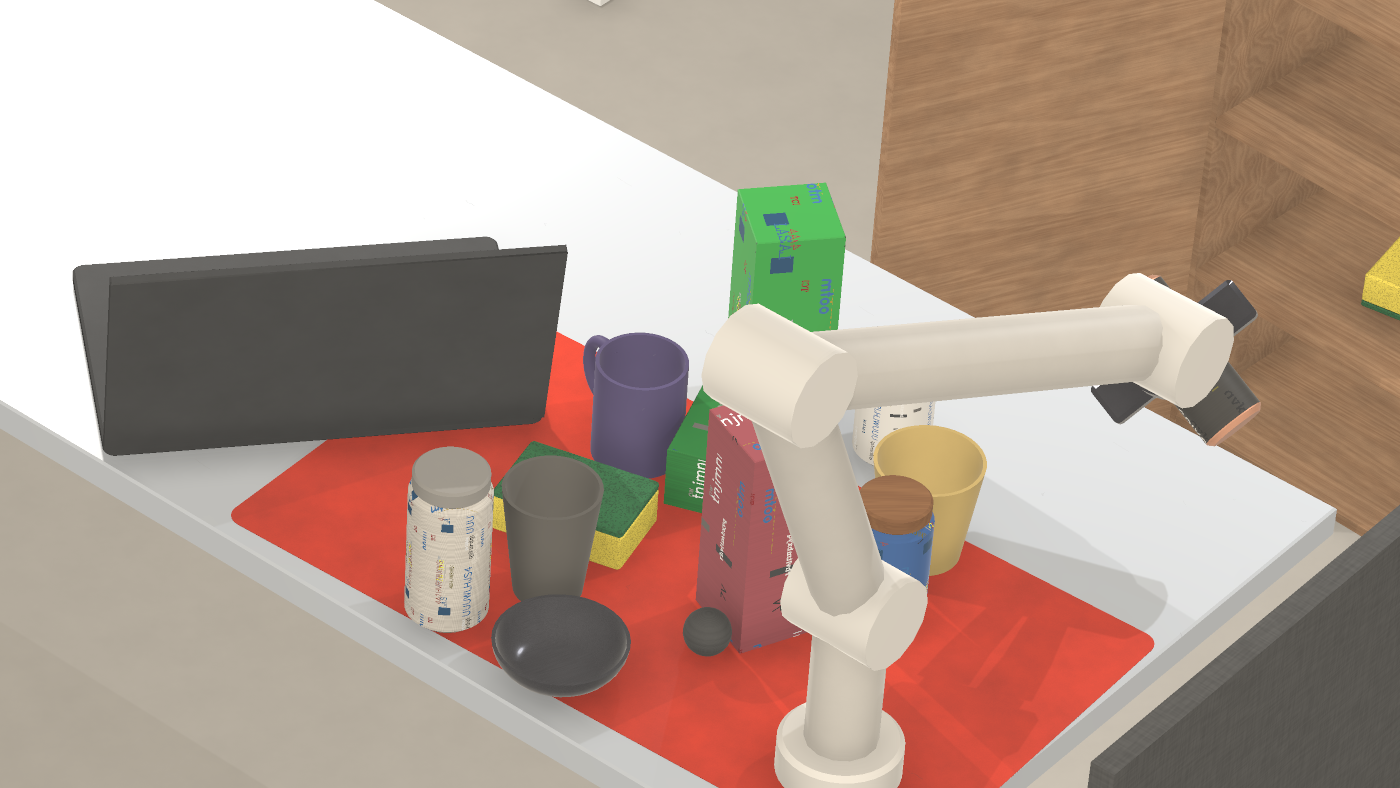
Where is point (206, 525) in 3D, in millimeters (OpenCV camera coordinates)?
(-384, 102, 4553)

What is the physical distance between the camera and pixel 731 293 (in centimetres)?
466.7

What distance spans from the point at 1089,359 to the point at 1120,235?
1.374 metres

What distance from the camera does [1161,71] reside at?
545.6 cm

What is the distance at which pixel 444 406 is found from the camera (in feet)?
15.195

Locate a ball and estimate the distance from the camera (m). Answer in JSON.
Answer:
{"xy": [707, 631], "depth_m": 4.436}

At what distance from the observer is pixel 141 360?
451.4 centimetres

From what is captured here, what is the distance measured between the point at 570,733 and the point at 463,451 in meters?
0.229

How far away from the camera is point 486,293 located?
4.519 meters

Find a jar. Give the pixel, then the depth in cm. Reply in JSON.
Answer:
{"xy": [449, 540], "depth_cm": 440.1}

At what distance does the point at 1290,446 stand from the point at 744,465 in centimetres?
144.9

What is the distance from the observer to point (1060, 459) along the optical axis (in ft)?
15.338

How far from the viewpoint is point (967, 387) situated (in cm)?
412.3

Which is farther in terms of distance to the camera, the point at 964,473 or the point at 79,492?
the point at 79,492

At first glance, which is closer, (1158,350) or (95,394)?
(1158,350)

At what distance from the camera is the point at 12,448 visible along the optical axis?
561.4 cm

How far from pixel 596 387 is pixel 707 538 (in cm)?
20.0

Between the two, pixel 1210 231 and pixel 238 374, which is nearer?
pixel 238 374

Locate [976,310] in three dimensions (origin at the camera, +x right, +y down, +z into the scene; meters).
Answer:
(0.262, -0.079, 5.539)
